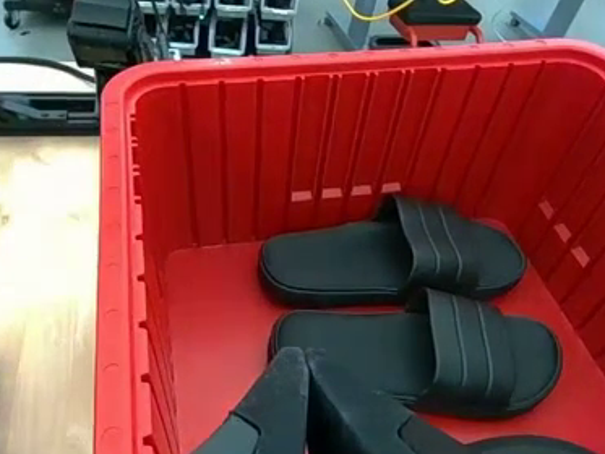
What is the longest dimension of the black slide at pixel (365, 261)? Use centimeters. 26.4 centimeters
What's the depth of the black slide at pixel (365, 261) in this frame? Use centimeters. 52.2 centimeters
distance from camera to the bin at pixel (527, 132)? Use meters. 0.518 meters
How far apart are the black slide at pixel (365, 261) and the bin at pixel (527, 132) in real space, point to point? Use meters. 0.206 meters
